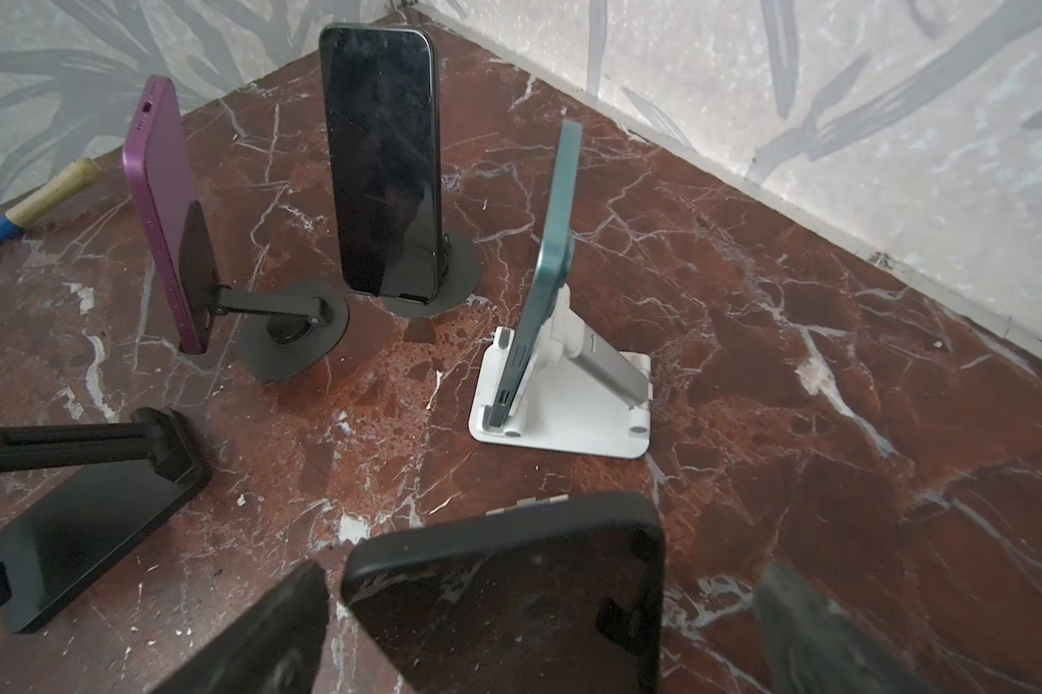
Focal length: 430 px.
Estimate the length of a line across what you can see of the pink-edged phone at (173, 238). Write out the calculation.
Physical size: about 14.7 cm
Edge pixels: (141, 95), (200, 353)
Size in pixels = sqrt((200 - 141)^2 + (353 - 95)^2) = 265 px
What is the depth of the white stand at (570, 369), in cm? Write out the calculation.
Physical size: about 10.9 cm
Edge pixels: (483, 359), (649, 379)
Size in pixels = sqrt((649 - 483)^2 + (379 - 359)^2) = 167 px
Depth = focal length * physical size / size in pixels = 430 * 10.9 / 167 = 28.1 cm
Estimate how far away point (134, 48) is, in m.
0.52
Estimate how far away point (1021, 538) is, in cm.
21.6
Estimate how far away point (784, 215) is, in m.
0.34
